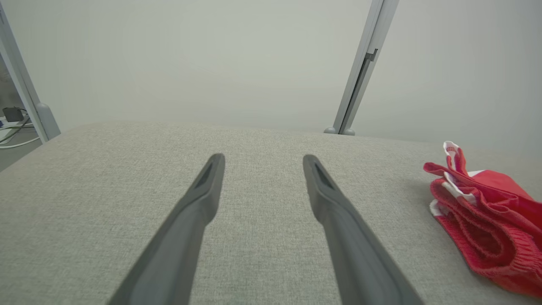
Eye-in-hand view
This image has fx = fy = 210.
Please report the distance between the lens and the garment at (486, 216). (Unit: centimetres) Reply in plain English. The camera is separated from the garment at (486, 216) by 18.7 cm.
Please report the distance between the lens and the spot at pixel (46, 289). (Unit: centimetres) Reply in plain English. The camera is separated from the spot at pixel (46, 289) by 14.3 cm.
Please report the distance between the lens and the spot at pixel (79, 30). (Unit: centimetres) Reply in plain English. The camera is separated from the spot at pixel (79, 30) by 53.5 cm.
